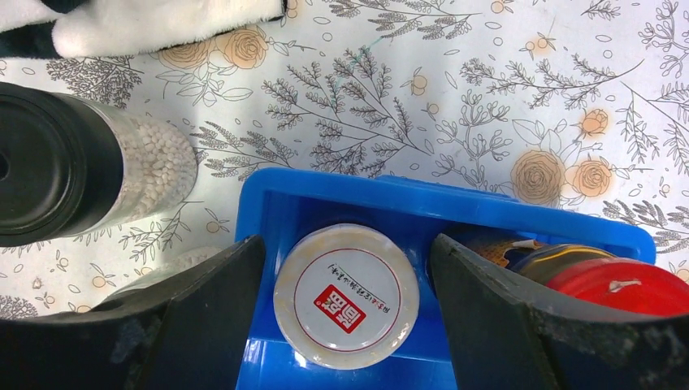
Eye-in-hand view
Question: Estimate, in the real 3D scene, the distance from the adjoining blue tray located at (398,202) to the white-lidded jar located at (345,296). No need to be exact. Reply in plain English.
Answer: It's about 2 in.

